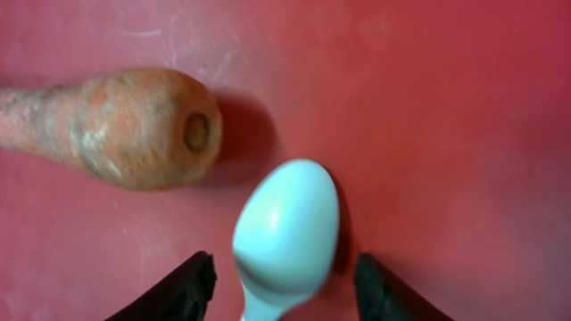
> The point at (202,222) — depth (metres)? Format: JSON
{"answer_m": 0.111}
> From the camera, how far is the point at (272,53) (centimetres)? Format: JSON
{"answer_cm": 10.0}
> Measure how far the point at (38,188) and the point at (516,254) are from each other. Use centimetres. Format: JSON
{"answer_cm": 18.8}
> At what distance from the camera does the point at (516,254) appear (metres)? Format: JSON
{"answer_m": 0.086}
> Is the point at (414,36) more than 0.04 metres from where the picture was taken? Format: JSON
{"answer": true}
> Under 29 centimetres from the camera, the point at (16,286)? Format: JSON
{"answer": true}
